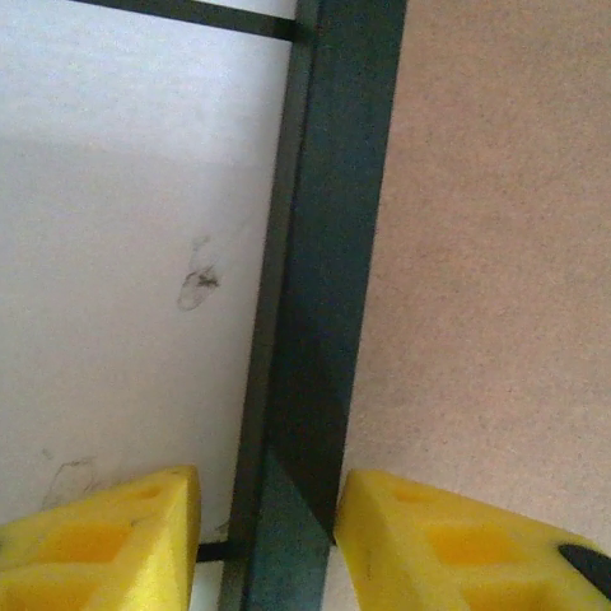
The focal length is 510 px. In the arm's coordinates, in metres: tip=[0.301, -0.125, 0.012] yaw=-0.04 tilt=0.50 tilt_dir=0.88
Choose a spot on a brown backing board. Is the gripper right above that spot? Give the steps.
Brown backing board: at (527, 255)
Going straight down, the gripper lands at: (277, 491)
Gap right in the image ≈ 0.056 m
Gap up in the image ≈ 0.044 m
Image right, in the arm's axes = (cos(yaw), sin(yaw)) = (cos(-0.04), sin(-0.04)) = (0.999, -0.040)
Image up, in the arm's axes = (-sin(yaw), cos(yaw)) = (0.040, 0.999)
Move = gap right × image right + gap up × image up = 0.056 × (0.999, -0.040) + 0.044 × (0.040, 0.999) = (0.058, 0.042) m
Target = tip + move = (0.301, -0.125) + (0.058, 0.042) = (0.359, -0.083) m
Length of the move = √(0.058² + 0.042²) = 0.072 m
Lined up (within 0.02 m)? 0.072 ≥ 0.02, so no
